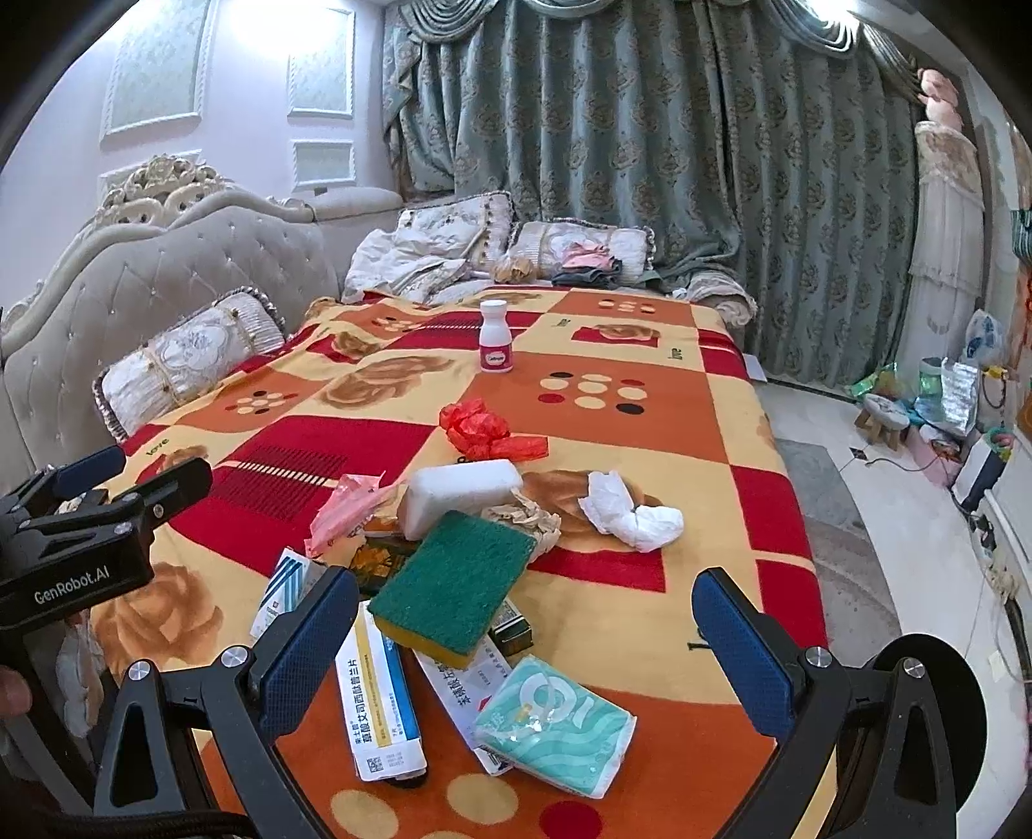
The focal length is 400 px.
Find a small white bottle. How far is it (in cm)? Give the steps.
Pixel: (496, 339)
Opposite edges: (496, 299), (496, 372)
Size in the image = 372 − 299 = 73 px
Real size ≈ 10.9 cm
Distance = focal length × real size / size in the image = 400 × 10.9 / 73 = 59.7 cm
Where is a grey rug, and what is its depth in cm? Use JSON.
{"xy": [847, 586], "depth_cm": 73.6}
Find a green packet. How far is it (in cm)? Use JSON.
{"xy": [542, 723], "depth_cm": 16.0}
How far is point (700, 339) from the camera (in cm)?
72.0
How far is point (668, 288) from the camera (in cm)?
144.5
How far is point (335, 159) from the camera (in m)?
1.496
